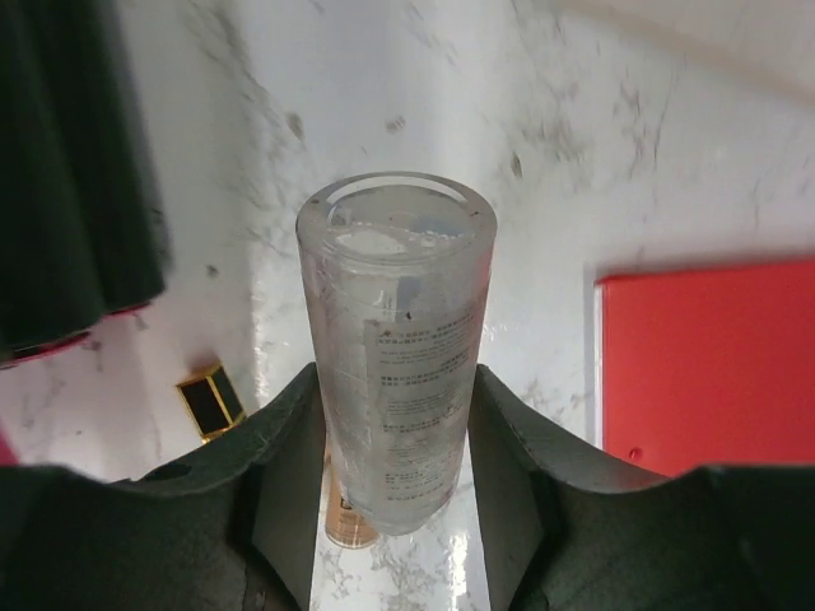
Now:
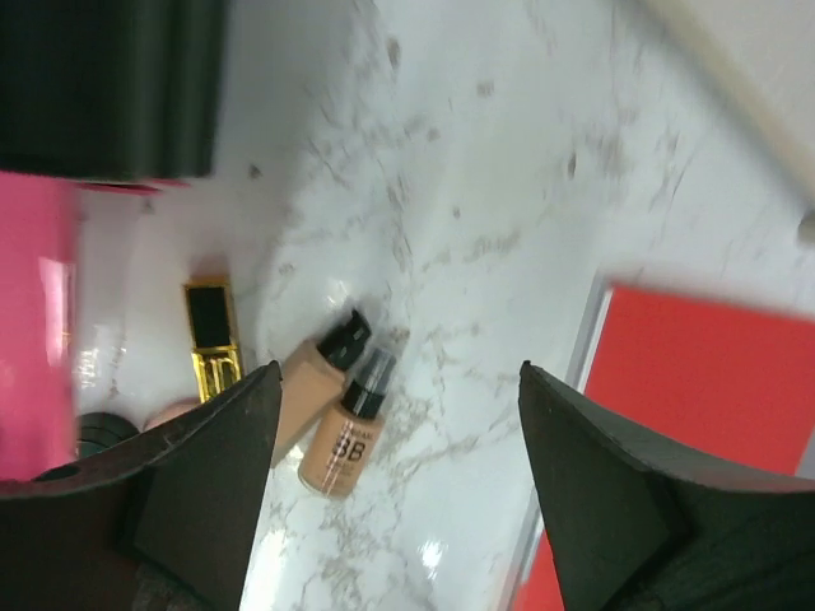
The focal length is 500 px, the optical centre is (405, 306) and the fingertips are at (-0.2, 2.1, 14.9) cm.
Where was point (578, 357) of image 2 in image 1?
[590, 360]
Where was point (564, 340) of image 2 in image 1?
[571, 345]
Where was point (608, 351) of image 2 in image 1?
[616, 349]
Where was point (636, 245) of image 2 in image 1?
[625, 223]
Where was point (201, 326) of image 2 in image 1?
[202, 415]
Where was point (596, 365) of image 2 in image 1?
[607, 367]
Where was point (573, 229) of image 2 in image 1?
[541, 230]
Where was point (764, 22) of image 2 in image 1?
out of view
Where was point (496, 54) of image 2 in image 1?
[395, 87]
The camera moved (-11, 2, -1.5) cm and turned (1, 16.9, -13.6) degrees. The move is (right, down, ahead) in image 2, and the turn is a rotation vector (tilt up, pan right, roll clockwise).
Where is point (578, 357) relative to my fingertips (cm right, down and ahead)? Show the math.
Same point in image 1: (590, 360)
Lens distortion: small
Without the rotation = (590, 360) rotated by (-1, -16.9, 13.6) degrees = (419, 388)
Disparity in x = 419 − 578 = -159 px
Pixels from centre = 419 − 405 = 14 px
Depth = (focal length × move right − pixels from centre × move ahead) ÷ disparity = (500 × (-11) − 14 × (-1.5)) ÷ (-159) = (-5500 − (-21)) ÷ (-159) = -5479 ÷ (-159) = 34.5 cm
Right of the camera ≈ 12.1 cm
Down from the camera ≈ 3.5 cm
Offset = (right, down, depth) − fingertips = (12.1, 3.5, 34.5) − (-0.2, 2.1, 14.9) = (12.3, 1.4, 19.6) cm
Between the fingers? no
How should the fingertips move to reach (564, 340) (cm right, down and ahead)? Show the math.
Same point in image 1: (571, 345)
Lens distortion: small
Without the rotation = (571, 345) rotated by (-1, -16.9, 13.6) degrees = (405, 371)
Disparity in x = 405 − 564 = -159 px
Pixels from centre = 405 − 405 = 0 px
Depth = (focal length × move right − pixels from centre × move ahead) ÷ disparity = (500 × (-11) − 0 × (-1.5)) ÷ (-159) = (-5500 − 0) ÷ (-159) = -5500 ÷ (-159) = 34.6 cm
Right of the camera = (x − centre x) × depth ÷ focal length = (564 − 405) × 34.6 ÷ 500 = 11.0 cm
Down from the camera = (y − centre y) × depth ÷ focal length = (340 − 306) × 34.6 ÷ 500 = 2.4 cm
Offset = (right, down, depth) − fingertips = (11.0, 2.4, 34.6) − (-0.2, 2.1, 14.9) = (11.2, 0.3, 19.7) cm
Between the fingers? no
